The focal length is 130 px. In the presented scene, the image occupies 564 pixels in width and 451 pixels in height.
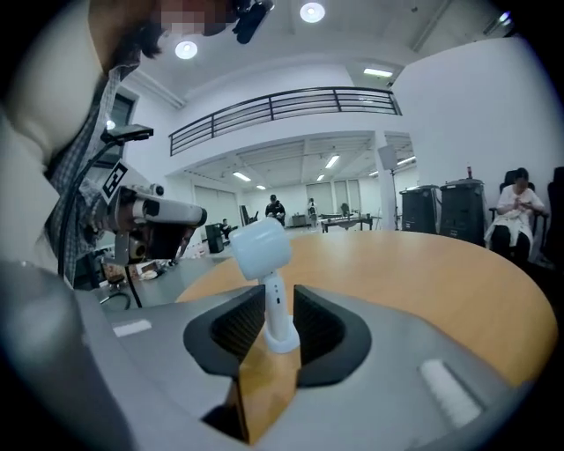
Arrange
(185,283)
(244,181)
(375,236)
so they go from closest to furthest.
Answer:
(375,236)
(185,283)
(244,181)

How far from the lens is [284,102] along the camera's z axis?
2070mm

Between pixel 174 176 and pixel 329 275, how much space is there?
395.9cm

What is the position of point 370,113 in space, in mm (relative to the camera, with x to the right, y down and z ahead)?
(1662, -2075, 1791)

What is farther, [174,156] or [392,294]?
[174,156]

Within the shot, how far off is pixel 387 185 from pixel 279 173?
338.5cm

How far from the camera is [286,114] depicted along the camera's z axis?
2128 mm

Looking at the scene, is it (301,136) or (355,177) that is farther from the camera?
(355,177)

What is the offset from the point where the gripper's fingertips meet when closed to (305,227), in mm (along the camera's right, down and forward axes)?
(925, 94, 5018)

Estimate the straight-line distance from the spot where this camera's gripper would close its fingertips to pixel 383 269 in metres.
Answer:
0.351

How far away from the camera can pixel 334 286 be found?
0.282 m

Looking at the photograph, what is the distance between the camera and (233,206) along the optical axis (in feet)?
18.366

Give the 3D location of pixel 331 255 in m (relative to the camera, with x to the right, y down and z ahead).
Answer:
(0.185, 0.115, 0.470)

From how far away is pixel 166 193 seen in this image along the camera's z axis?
2548 millimetres

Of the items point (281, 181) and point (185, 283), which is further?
point (281, 181)

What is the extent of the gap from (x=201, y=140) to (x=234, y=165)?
110.0 cm

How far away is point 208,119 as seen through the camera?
2280mm

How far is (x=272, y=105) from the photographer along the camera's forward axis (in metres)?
2.102

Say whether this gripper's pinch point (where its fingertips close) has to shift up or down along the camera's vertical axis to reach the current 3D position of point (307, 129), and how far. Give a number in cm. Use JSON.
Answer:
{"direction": "up", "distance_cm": 167.7}

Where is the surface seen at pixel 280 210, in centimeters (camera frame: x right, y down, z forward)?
(-2.7, -37.2, 355.8)

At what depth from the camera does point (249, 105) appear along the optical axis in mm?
2138

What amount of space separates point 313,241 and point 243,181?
14.954ft

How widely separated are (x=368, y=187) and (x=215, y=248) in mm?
5943

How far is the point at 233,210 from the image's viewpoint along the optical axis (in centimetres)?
566.2

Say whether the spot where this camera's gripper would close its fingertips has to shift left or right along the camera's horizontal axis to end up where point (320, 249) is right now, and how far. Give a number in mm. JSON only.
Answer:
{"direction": "right", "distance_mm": 170}

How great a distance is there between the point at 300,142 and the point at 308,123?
0.611 metres

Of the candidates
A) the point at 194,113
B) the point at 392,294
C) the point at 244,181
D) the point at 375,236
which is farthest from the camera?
the point at 244,181
